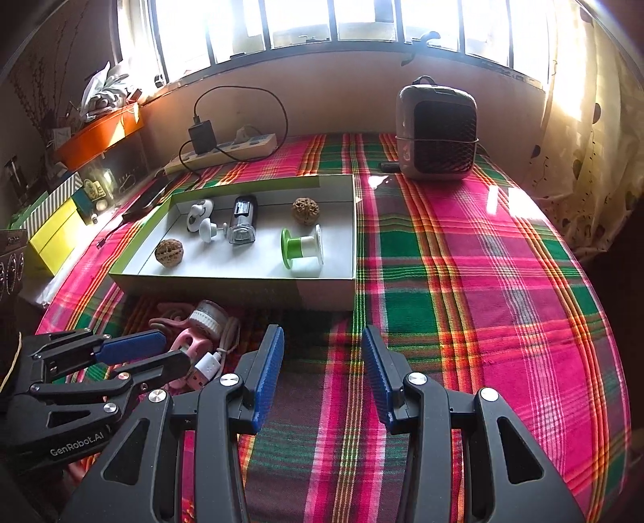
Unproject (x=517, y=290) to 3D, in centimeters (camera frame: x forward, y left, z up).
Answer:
(16.6, -17.3, -1.8)

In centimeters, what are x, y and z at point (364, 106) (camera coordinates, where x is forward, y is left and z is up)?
(43.8, -9.4, 34.8)

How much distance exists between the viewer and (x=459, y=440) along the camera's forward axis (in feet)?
0.336

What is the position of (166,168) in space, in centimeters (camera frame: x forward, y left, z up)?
(43.8, 34.0, 22.4)

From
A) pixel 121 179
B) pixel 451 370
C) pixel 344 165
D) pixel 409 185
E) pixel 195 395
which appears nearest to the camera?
pixel 195 395

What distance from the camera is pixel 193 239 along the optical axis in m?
0.259

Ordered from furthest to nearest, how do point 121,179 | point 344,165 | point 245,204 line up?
point 121,179 > point 344,165 > point 245,204

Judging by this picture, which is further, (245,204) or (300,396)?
(245,204)

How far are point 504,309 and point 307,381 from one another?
0.529ft

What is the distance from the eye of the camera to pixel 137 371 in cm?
10.3

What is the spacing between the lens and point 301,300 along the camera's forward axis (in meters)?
0.171

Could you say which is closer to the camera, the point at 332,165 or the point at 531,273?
the point at 531,273

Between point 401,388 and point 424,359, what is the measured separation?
0.084 meters

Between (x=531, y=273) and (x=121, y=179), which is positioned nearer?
(x=531, y=273)

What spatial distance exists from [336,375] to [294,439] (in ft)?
0.158

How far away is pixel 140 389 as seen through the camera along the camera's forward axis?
96 mm

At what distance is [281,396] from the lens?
138mm

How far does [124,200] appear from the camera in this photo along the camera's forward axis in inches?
16.80

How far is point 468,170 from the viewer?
0.277 meters

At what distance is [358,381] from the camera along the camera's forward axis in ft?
0.460

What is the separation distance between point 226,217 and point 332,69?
38.9 cm

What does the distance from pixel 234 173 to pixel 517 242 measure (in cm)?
42.0

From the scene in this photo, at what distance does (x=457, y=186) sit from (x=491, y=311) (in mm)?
208
